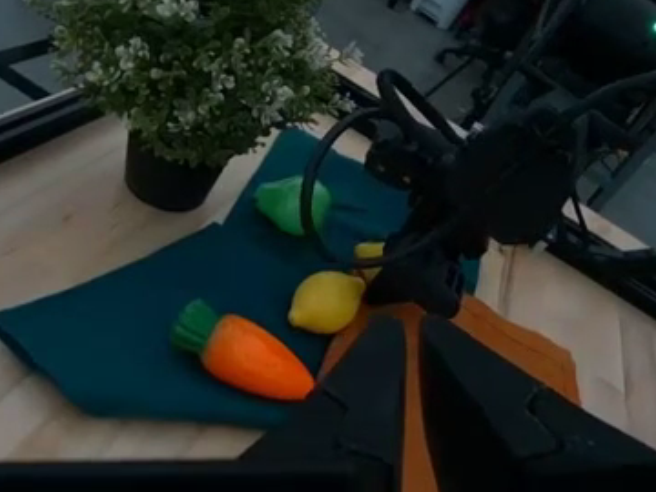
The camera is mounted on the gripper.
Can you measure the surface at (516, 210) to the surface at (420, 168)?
Straight line: 87 millimeters.

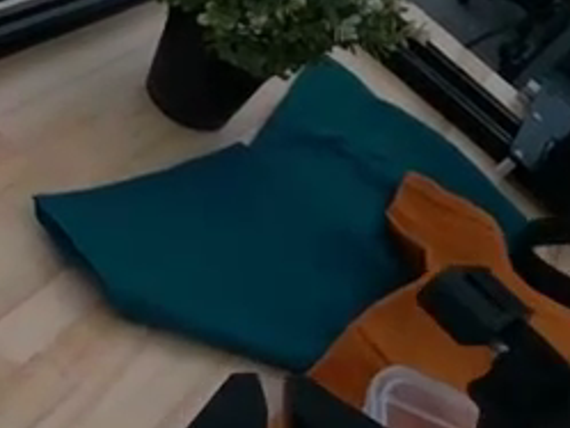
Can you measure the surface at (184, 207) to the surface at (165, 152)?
Straight line: 56 millimeters.

